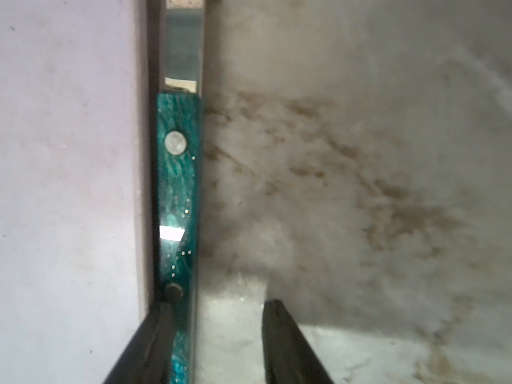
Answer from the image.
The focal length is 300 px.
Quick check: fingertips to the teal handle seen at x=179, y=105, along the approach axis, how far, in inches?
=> 0.5
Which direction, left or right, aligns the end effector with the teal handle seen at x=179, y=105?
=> left
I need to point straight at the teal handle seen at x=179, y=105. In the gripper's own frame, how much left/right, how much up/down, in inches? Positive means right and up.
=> -0.4, 2.5
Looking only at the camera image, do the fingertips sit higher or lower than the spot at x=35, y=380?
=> higher
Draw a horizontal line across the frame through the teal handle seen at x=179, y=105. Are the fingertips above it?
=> no
